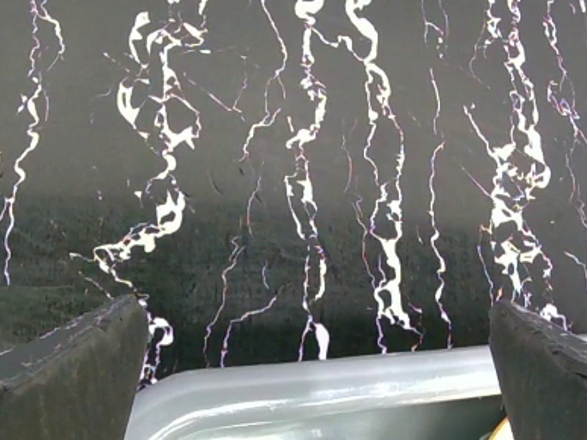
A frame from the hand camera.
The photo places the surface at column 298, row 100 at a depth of 416mm.
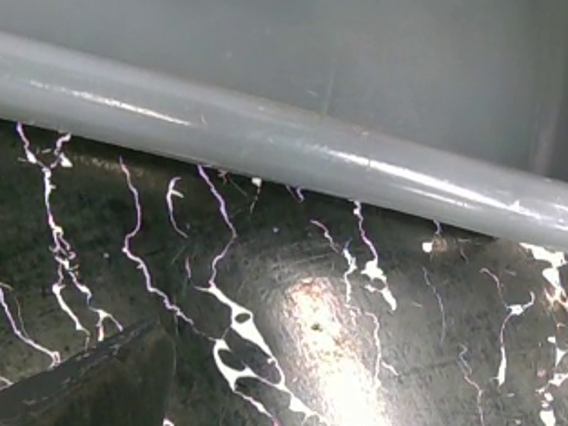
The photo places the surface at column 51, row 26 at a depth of 335mm.
